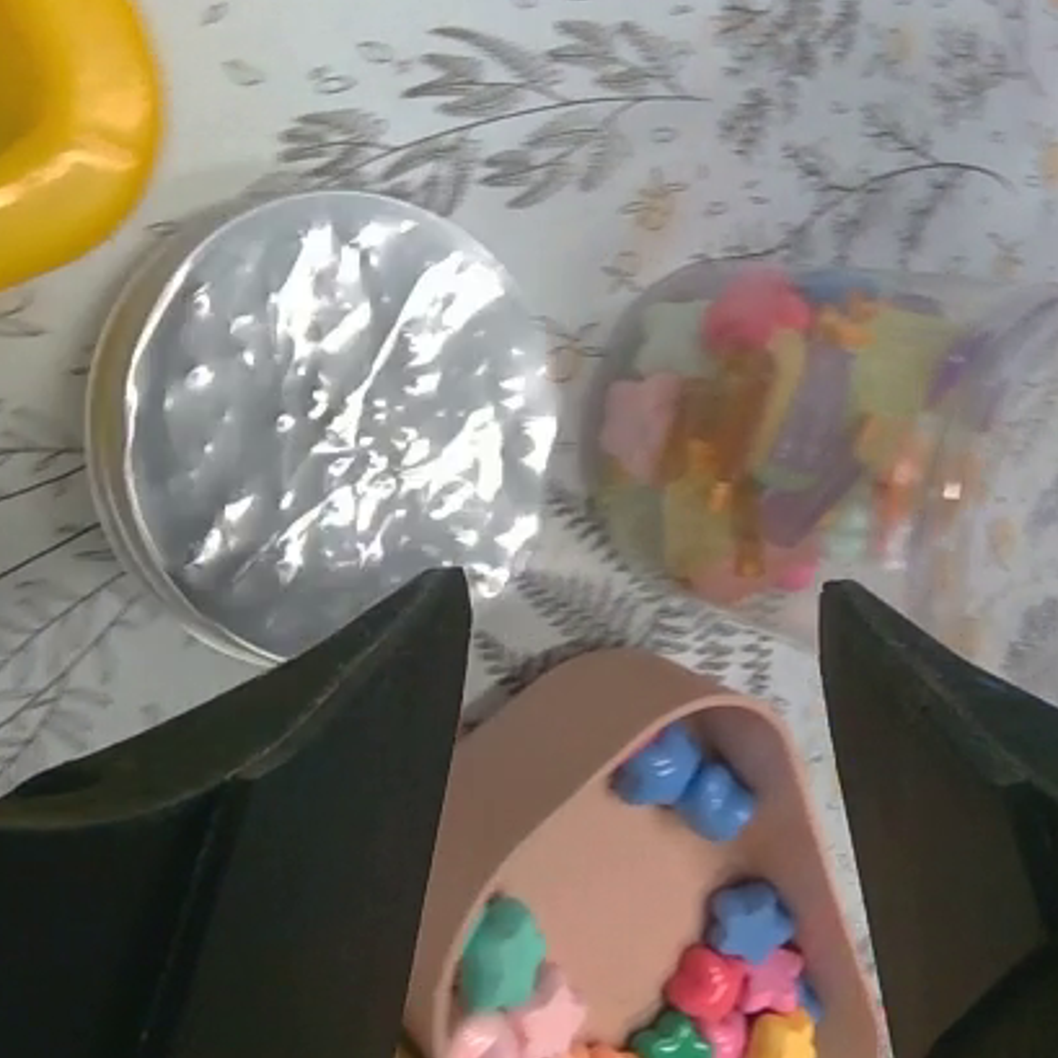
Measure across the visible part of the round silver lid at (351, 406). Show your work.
Actual size ≈ 8.5 cm
Opposite edges: (95, 485), (545, 348)
Apparent size = √((545 − 95)² + (485 − 348)²) = 470 px
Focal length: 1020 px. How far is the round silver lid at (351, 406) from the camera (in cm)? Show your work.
Distance from the camera = focal length × actual size ÷ apparent size = 1020 × 8.5 ÷ 470 = 18.4 cm
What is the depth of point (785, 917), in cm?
28.9
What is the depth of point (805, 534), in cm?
20.1
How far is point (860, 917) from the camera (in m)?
0.348
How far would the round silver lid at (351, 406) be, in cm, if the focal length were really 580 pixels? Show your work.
Distance from the camera = focal length × actual size ÷ apparent size = 580 × 8.5 ÷ 470 = 10.5 cm
